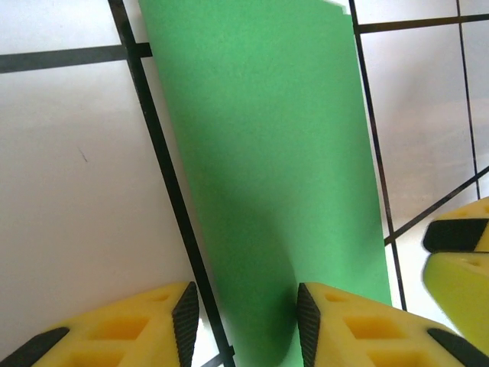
How long is a straight line from the fingertips to the green sheet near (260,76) (m)? -> About 0.071 metres
